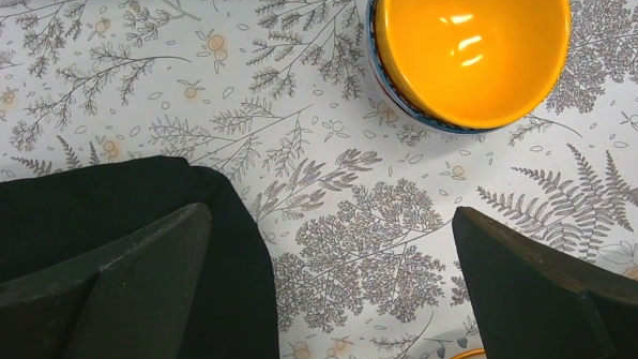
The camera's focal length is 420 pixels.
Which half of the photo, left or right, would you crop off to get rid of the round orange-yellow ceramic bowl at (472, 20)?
right
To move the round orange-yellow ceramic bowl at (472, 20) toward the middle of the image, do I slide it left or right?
left
